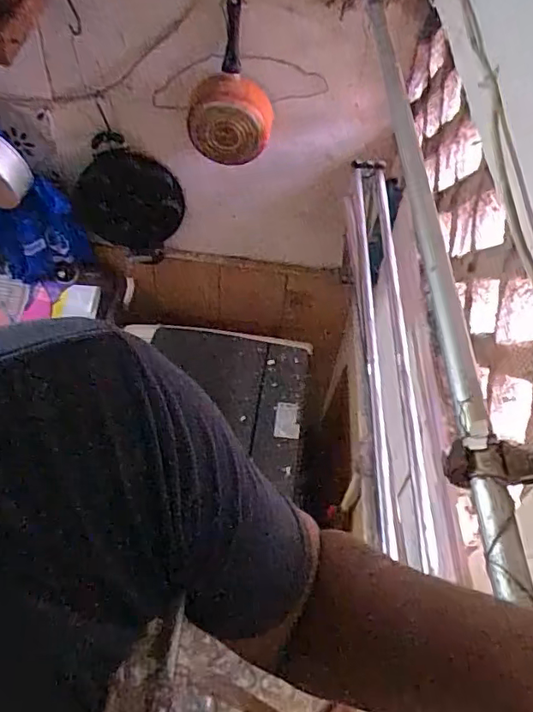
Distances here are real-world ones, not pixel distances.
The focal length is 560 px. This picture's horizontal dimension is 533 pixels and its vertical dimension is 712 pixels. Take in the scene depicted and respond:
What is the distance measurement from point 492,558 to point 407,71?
1161mm

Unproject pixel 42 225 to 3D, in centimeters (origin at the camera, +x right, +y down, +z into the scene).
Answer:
(-59.6, -34.8, 149.7)

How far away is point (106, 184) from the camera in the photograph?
147.2 cm

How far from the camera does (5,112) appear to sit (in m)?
1.334

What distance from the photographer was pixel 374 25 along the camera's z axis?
3.582ft

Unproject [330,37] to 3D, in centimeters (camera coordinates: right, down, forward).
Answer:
(13.0, -64.8, 114.5)

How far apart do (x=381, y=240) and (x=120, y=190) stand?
0.696 m

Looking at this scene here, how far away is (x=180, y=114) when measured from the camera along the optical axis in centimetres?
128.4

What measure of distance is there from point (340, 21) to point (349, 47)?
0.057 metres

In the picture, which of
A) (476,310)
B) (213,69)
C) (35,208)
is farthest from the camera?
(35,208)

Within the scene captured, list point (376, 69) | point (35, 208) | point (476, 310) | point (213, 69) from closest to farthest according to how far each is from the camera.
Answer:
point (476, 310)
point (376, 69)
point (213, 69)
point (35, 208)

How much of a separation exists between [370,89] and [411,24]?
14.8 cm

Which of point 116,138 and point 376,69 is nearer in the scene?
point 376,69

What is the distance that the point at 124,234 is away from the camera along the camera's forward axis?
158.1 cm

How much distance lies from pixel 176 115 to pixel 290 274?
54.4cm

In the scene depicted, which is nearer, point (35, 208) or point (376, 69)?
point (376, 69)

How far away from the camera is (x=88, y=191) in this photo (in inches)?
58.27

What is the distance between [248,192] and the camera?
153.3cm

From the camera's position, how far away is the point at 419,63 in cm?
119.5

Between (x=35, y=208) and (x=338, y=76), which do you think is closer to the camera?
(x=338, y=76)

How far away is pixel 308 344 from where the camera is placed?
1.607 m

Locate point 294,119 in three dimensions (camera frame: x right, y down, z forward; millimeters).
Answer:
(67, -565, 1347)

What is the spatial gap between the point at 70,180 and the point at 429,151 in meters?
0.903
